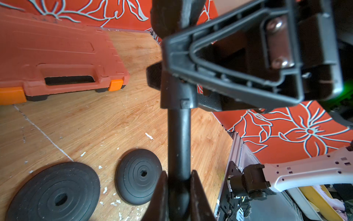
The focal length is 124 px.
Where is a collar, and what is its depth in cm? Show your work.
Pixel: (178, 94)
Opposite edges: (160, 89), (196, 90)
Size in the image = √((196 - 160)² + (90 - 89)²) = 36 px
Physical size ≈ 2.2 cm
Distance = focal length · physical size / size in the image = 124 · 2.2 / 36 = 7.6 cm
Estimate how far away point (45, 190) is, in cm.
19.6
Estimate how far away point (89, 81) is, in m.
0.31
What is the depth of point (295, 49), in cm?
6.5
